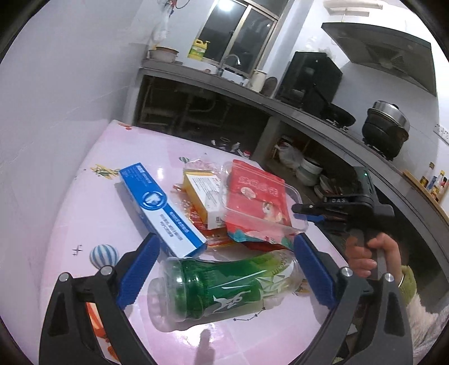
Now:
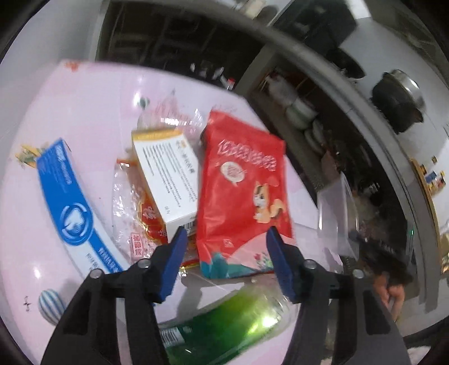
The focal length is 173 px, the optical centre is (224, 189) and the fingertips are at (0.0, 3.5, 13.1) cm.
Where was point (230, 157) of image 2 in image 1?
[246, 185]
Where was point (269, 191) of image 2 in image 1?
[273, 206]
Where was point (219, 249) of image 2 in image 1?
[241, 229]
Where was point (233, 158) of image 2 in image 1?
[248, 186]
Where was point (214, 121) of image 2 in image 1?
[235, 165]
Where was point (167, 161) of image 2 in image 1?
[207, 186]
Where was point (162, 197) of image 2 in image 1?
[205, 201]
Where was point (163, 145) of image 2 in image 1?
[204, 178]
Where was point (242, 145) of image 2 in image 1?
[254, 179]
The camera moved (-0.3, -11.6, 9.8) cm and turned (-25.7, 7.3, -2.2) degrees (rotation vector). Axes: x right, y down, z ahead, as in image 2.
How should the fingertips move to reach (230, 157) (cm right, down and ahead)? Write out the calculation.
Match in image 1: (246, 185)
Lens distortion: small
Without the rotation = (246, 185) rotated by (25.7, -7.3, 2.2) degrees = (227, 102)
Disparity in y = 102 - 157 = -55 px
Pixels from centre = 102 - 189 = -87 px
Depth = (focal length * move down - pixels from centre * move ahead) / disparity = (173 * (-11.6) - (-87) * 9.8) / (-55) = (-2006.8 - (-852.6)) / (-55) = -1154.2 / (-55) = 21.0 cm
Right of the camera = (x - centre x) * depth / focal length = (230 - 224) * 21.0 / 173 = 0.7 cm
Down from the camera = (y - centre y) * depth / focal length = (157 - 189) * 21.0 / 173 = -3.9 cm
Offset = (right, down, depth) - fingertips = (0.7, -3.9, 21.0) - (0.0, 3.5, 13.1) = (0.7, -7.4, 7.9) cm
Would the fingertips close on that exact spot? no
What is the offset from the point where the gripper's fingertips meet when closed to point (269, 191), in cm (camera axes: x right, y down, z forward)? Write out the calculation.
Match in image 1: (273, 206)
Lens distortion: small
Without the rotation = (273, 206) rotated by (25.7, -7.3, 2.2) degrees = (252, 128)
Disparity in y = 128 - 191 = -63 px
Pixels from centre = 128 - 189 = -61 px
Depth = (focal length * move down - pixels from centre * move ahead) / disparity = (173 * (-11.6) - (-61) * 9.8) / (-63) = (-2006.8 - (-597.8)) / (-63) = -1409 / (-63) = 22.4 cm
Right of the camera = (x - centre x) * depth / focal length = (269 - 224) * 22.4 / 173 = 5.8 cm
Down from the camera = (y - centre y) * depth / focal length = (191 - 189) * 22.4 / 173 = 0.3 cm
Offset = (right, down, depth) - fingertips = (5.8, 0.3, 22.4) - (0.0, 3.5, 13.1) = (5.8, -3.2, 9.3) cm
Would the fingertips close on that exact spot? no
